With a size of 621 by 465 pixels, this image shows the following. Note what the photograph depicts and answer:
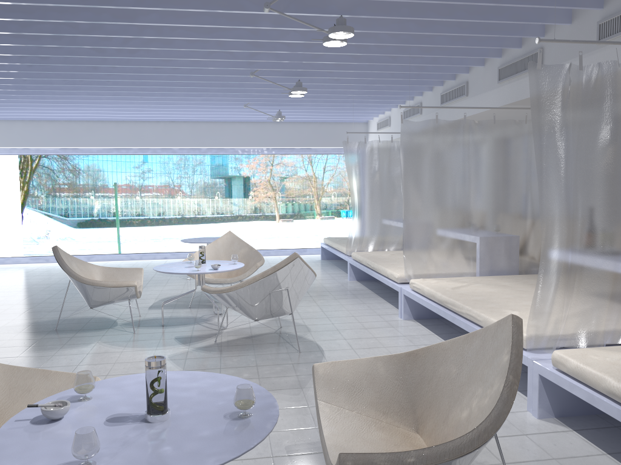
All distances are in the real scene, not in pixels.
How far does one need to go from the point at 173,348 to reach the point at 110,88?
12.6 feet

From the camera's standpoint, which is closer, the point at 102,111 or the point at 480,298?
the point at 480,298

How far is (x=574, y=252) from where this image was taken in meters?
2.88

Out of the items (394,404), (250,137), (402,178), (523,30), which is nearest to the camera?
(394,404)

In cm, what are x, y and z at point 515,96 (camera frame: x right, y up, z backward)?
(186, 124, -490)

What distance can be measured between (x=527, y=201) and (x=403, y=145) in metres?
1.36

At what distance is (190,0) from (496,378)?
3.11 meters

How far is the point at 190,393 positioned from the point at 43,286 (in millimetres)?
6108

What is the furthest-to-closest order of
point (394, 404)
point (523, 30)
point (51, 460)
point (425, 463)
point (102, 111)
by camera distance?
point (102, 111)
point (523, 30)
point (394, 404)
point (425, 463)
point (51, 460)

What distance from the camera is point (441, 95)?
21.4 feet

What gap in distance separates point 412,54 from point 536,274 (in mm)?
2365

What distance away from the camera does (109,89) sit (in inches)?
259

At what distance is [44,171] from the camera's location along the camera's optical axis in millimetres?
10834

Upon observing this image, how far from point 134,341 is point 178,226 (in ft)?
23.4

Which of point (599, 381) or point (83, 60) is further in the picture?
point (83, 60)

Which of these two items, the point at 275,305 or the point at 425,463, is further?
the point at 275,305

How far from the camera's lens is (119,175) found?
1106 cm

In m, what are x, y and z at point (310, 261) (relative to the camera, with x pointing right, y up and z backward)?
(0.01, -0.49, -9.22)

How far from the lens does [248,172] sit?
37.6 feet

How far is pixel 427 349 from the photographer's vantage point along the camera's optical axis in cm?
229

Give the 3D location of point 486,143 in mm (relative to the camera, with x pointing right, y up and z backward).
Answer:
(1648, 834, -5048)

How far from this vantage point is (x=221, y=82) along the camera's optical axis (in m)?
6.09

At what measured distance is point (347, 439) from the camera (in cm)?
200
